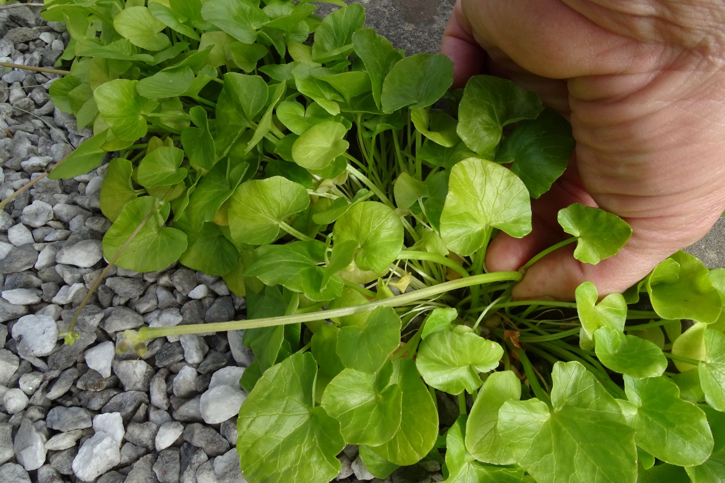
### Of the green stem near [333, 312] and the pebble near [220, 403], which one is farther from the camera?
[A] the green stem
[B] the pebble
B

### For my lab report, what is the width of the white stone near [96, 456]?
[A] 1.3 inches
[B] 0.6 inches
B

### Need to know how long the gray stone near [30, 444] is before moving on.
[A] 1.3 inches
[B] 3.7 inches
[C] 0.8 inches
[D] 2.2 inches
C

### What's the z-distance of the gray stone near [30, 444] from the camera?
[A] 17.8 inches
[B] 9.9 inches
B

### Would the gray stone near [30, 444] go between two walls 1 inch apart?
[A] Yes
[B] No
A

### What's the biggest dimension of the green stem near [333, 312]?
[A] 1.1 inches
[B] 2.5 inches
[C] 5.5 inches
C

